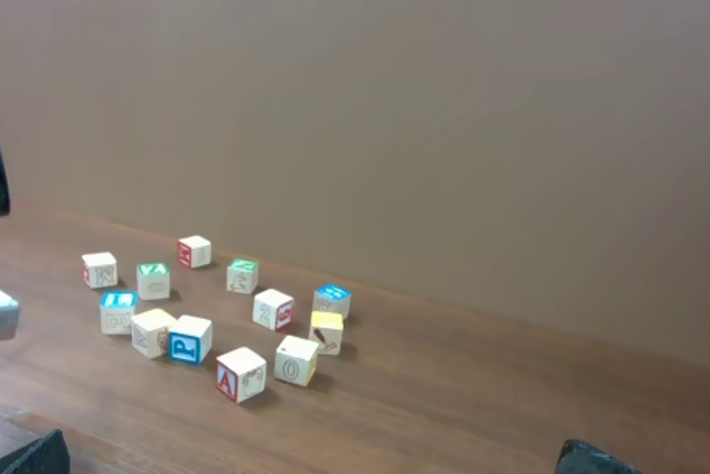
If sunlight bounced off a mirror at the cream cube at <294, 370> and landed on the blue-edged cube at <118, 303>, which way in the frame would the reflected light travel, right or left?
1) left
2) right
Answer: 1
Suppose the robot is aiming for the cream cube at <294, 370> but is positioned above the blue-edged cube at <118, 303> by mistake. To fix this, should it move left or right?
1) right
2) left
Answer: 1
